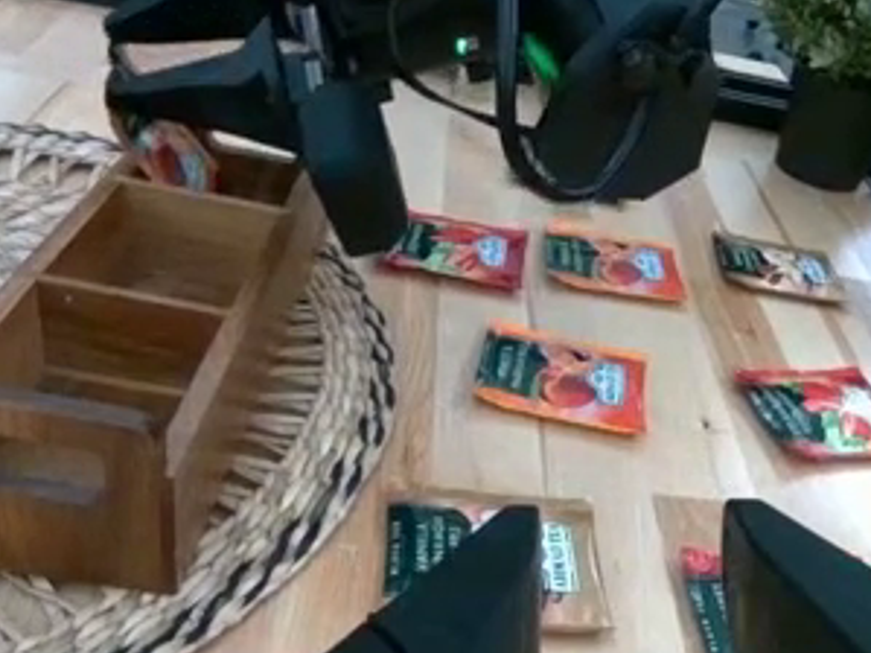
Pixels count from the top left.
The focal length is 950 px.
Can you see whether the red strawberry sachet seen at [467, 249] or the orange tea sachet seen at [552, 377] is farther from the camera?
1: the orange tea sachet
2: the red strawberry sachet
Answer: 2
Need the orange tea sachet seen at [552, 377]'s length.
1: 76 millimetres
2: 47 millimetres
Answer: 1
